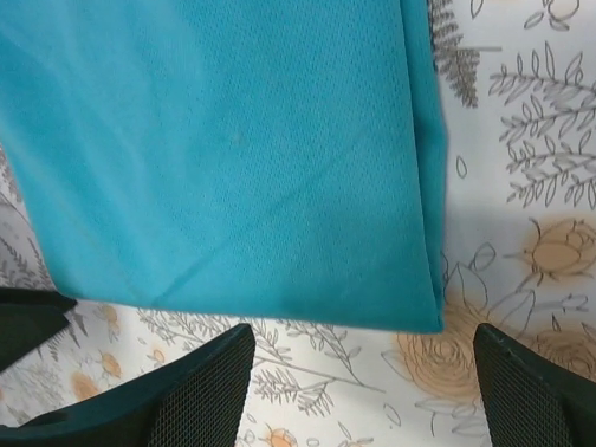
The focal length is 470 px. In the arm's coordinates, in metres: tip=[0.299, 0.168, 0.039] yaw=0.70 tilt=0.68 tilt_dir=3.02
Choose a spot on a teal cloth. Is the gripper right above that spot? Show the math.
Teal cloth: pixel (226, 149)
Spot straight below the gripper: (383, 315)
Error right in the image ≈ -0.063 m
Error up in the image ≈ 0.053 m
Image right, in the arm's axes = (cos(yaw), sin(yaw)) = (cos(0.70), sin(0.70)) = (0.765, 0.644)
Image up, in the arm's axes = (-sin(yaw), cos(yaw)) = (-0.644, 0.765)
Move = error right × image right + error up × image up = -0.063 × (0.765, 0.644) + 0.053 × (-0.644, 0.765) = (-0.082, 0.000) m
Goal = tip + move = (0.299, 0.168) + (-0.082, 0.000) = (0.217, 0.168) m
Length of the move = √((-0.082)² + 0.000²) = 0.082 m
Lined up (within 0.02 m)? 0.082 ≥ 0.02, so no
